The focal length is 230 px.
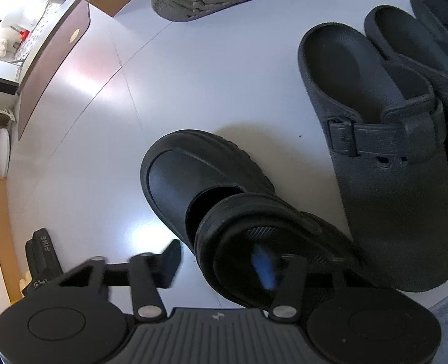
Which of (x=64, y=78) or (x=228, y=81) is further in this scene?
(x=64, y=78)

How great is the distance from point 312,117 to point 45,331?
0.268 m

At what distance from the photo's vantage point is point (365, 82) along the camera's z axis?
0.180 m

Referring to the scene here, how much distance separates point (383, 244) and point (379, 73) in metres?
0.161

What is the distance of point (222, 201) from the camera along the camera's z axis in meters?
0.145

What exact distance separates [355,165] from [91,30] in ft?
2.318

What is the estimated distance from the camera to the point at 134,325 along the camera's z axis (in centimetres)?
5.1

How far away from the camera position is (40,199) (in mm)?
491

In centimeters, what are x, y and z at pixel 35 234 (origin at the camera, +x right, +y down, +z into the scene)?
(-49.6, 13.3, 43.9)

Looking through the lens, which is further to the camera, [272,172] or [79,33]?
[79,33]

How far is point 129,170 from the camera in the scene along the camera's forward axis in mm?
336

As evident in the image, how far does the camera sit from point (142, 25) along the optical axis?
364mm

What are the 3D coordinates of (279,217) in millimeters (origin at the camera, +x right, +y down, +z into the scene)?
(33, 21, 133)

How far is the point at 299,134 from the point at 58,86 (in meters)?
0.678

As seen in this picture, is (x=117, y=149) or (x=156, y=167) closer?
(x=156, y=167)

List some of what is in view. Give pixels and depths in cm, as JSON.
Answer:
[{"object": "black chunky clog", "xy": [221, 204], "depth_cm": 14.2}]

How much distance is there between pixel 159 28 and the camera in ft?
1.121

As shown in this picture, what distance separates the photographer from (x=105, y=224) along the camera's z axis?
35.6 centimetres
